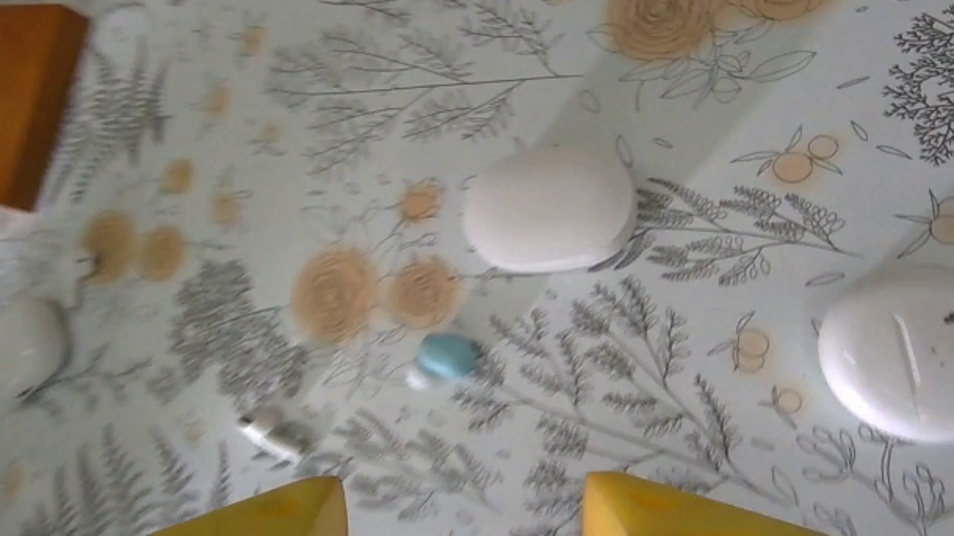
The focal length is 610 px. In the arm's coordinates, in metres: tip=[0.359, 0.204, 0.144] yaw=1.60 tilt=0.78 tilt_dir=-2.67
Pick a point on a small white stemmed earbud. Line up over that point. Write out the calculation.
Small white stemmed earbud: pixel (273, 433)
Where the gripper would land: (607, 460)
Error right in the picture ≈ -0.137 m
Error up in the picture ≈ 0.010 m
Picture right, in the arm's axes = (cos(yaw), sin(yaw)) = (cos(1.60), sin(1.60)) = (-0.029, 1.000)
Picture up, in the arm's axes = (-sin(yaw), cos(yaw)) = (-1.000, -0.029)
Move = error right · picture right + error up · picture up = -0.137 · (-0.029, 1.000) + 0.010 · (-1.000, -0.029) = (-0.006, -0.137) m
New position = tip + move = (0.359, 0.204) + (-0.006, -0.137) = (0.353, 0.067) m
Length of the move = √((-0.006)² + (-0.137)²) = 0.137 m
Lined up before the move (within 0.02 m)? 0.137 ≥ 0.02, so no
